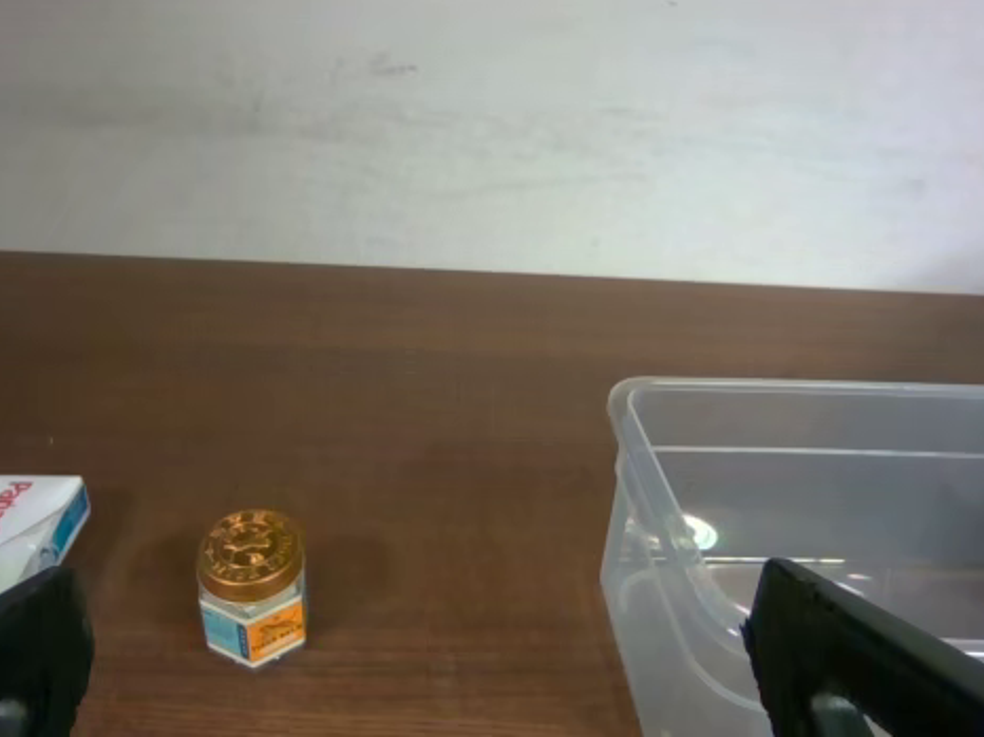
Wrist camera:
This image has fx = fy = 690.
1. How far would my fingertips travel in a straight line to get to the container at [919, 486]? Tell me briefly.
30.9 cm.
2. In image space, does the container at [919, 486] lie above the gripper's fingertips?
Yes.
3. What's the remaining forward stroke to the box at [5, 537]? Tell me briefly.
The box at [5, 537]: 15.0 cm.
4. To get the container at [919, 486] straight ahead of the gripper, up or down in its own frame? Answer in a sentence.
You'd move down.
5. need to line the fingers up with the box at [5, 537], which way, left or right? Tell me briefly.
Left, I think.
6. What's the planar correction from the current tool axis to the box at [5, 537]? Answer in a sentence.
The sideways and vertical offset from the gripper's axis to the box at [5, 537] is 17.6 cm left and 11.9 cm down.
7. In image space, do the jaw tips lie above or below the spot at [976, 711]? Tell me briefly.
The jaw tips appear above the spot at [976, 711] in the picture.
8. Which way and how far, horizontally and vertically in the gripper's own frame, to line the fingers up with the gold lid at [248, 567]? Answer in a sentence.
Move the gripper 6.7 cm left and 10.9 cm down.
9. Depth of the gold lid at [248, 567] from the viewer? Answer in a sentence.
I'd estimate 25.4 cm.
